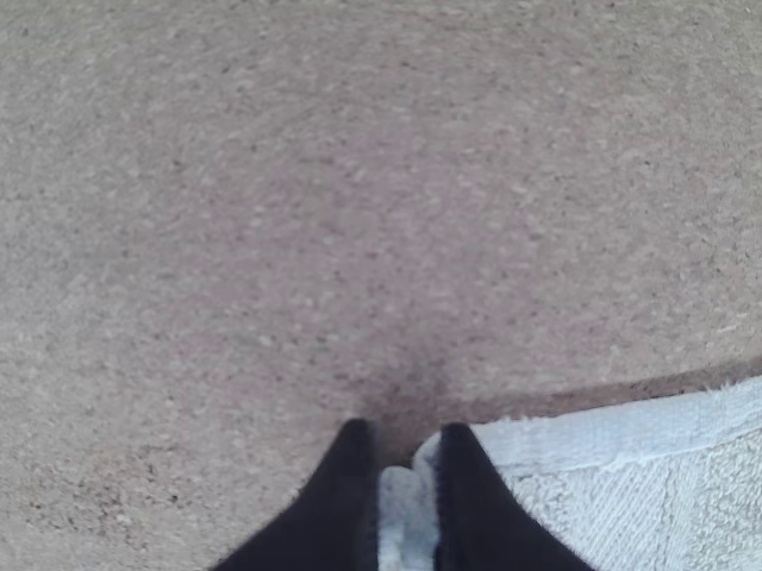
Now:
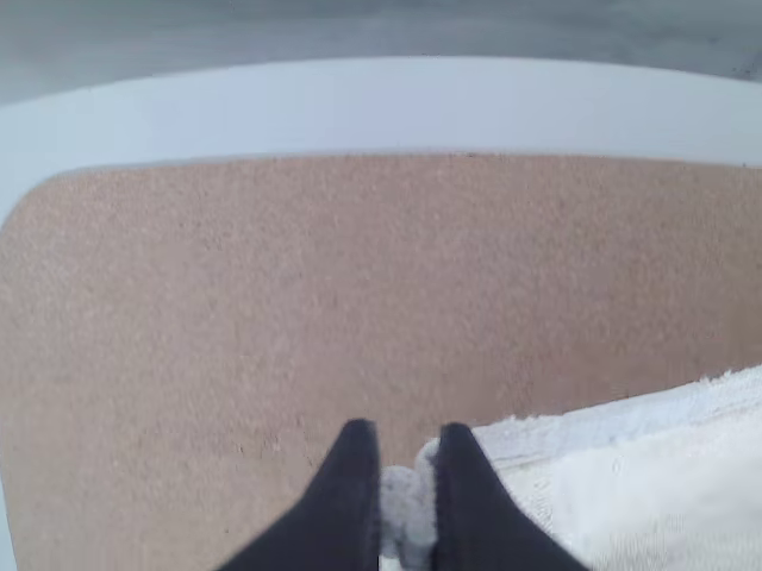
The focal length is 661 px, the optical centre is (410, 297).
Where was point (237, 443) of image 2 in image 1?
[28, 471]
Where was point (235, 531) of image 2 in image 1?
out of view
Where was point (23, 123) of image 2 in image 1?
out of view
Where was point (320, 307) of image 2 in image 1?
[114, 156]
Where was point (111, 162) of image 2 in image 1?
out of view
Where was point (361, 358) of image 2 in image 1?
[221, 269]
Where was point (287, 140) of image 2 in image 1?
out of view
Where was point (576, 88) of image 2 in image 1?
out of view
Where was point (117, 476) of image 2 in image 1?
out of view
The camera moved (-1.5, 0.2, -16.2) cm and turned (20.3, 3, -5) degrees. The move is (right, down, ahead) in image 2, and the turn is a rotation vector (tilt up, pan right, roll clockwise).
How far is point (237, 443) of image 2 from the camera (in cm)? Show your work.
Same point in image 1: (28, 471)
Lens distortion: too large to triangulate
Estimated depth ≈ 24.2 cm
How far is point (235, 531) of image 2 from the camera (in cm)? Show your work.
Same point in image 1: out of view, so can't triangulate
Estimated depth ≈ 23.8 cm
